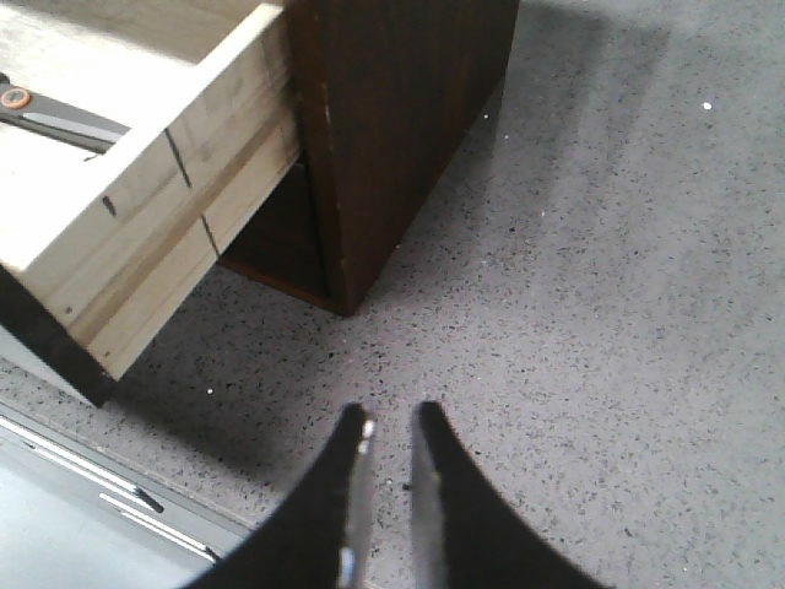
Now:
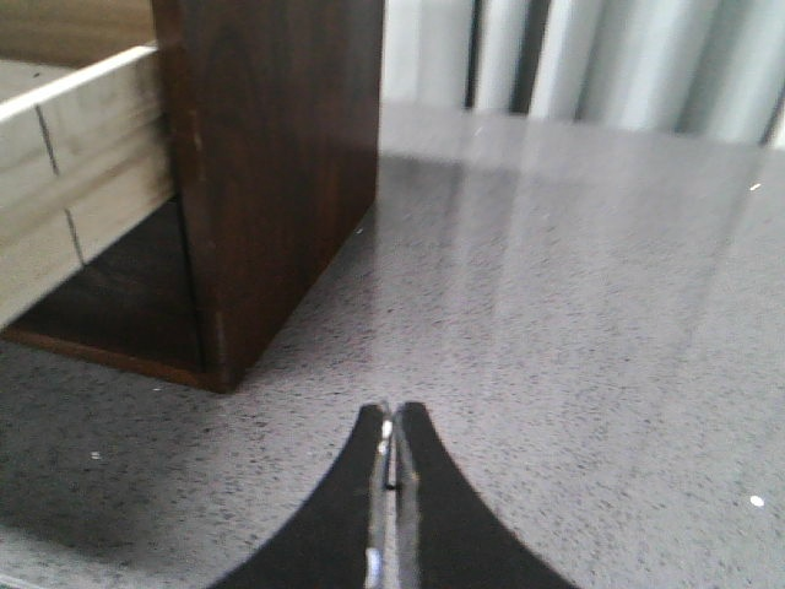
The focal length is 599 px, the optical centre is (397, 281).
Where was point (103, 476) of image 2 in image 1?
[242, 393]
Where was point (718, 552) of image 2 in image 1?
out of view
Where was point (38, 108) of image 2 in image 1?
[168, 132]
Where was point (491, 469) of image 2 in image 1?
[600, 434]
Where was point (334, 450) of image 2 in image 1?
[446, 392]
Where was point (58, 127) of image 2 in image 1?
[188, 141]
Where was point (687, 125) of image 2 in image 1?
out of view
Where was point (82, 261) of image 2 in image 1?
[219, 254]
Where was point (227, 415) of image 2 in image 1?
[348, 340]
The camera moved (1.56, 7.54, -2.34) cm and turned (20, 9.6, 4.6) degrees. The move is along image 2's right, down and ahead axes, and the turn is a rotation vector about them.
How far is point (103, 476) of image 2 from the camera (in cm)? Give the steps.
In image 1: (242, 393)
Lens distortion: small
With the camera's turn undone = (242, 393) rotated by (-20, -9.6, -4.6) degrees = (116, 673)
Disparity in y = 673 - 476 = 197 px
Pixels from centre = 673 - 281 = 392 px
Depth = (focal length × move down - pixels from centre × move ahead) / disparity = (599 × 7.54 - 392 × (-2.34)) / 197 = (4516.46 - (-917.28)) / 197 = 5433.74 / 197 = 27.6 cm
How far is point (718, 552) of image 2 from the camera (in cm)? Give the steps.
In image 1: out of view, so can't triangulate
Depth ≈ 25.3 cm
